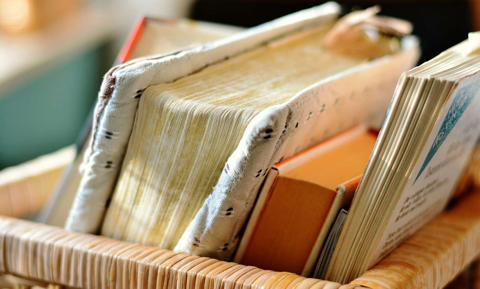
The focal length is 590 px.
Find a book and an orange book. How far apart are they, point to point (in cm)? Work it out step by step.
Book: pixel (131, 49), depth ~ 35.0 cm
Orange book: pixel (305, 203), depth ~ 26.9 cm
Difference in the image plane ~ 12.6 cm
Depth difference = 35.0 - 26.9 = 8.1 cm
Straight-line distance = sqrt(difference in the image plane**2 + depth difference**2) = sqrt(12.6**2 + 8.1**2) = 15.0 cm
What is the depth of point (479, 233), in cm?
32.8
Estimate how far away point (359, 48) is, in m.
0.386
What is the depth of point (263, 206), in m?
0.277
